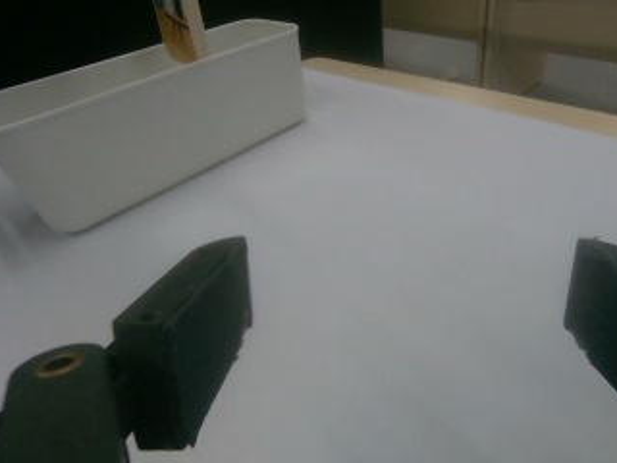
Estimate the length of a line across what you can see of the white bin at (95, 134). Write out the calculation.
Physical size: about 25.6 cm
Edge pixels: (3, 170), (302, 83)
Apparent size = sqrt((302 - 3)^2 + (170 - 83)^2) = 311 px
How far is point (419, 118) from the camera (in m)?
0.444
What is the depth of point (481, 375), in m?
0.209
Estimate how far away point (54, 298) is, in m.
0.279
